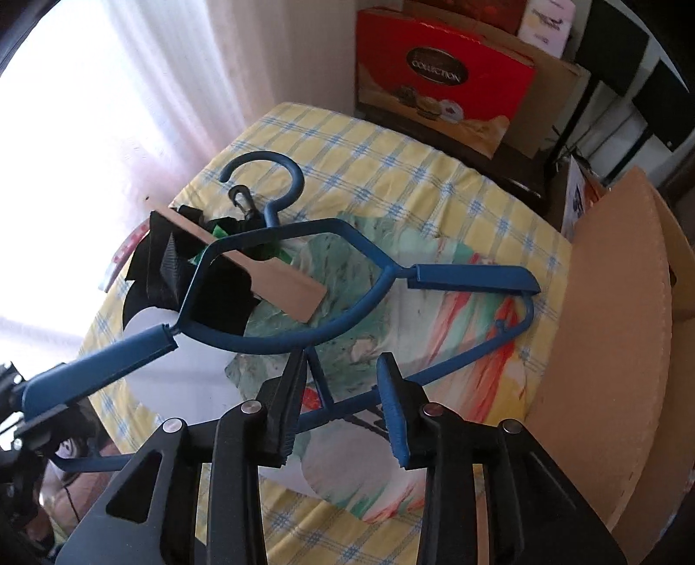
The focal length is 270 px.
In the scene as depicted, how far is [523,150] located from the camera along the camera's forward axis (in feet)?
1.465

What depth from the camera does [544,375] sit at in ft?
0.505

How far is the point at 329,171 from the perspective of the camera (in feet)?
0.704

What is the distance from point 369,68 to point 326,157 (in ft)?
1.233

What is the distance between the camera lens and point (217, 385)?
13.7 cm

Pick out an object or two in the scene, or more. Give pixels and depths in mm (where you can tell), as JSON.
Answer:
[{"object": "printed green-and-orange bag", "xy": [391, 312], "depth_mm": 156}, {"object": "wooden strip", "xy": [259, 265], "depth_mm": 156}, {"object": "brown cardboard panel", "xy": [608, 326]}]

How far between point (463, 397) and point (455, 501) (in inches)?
4.67

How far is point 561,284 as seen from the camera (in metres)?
0.177

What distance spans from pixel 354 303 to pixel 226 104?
11.69 inches

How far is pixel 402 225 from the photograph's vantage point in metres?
0.178

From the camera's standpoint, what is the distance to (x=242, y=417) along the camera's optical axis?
6.9 centimetres

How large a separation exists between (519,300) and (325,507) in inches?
8.03

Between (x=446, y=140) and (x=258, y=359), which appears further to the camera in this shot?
(x=446, y=140)

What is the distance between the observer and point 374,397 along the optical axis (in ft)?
0.450

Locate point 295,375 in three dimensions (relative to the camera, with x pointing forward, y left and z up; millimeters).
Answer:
(94, 17, -32)

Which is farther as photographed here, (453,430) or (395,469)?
(395,469)

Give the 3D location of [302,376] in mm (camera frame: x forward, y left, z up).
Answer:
(98, 15, -34)

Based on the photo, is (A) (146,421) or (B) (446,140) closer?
(A) (146,421)
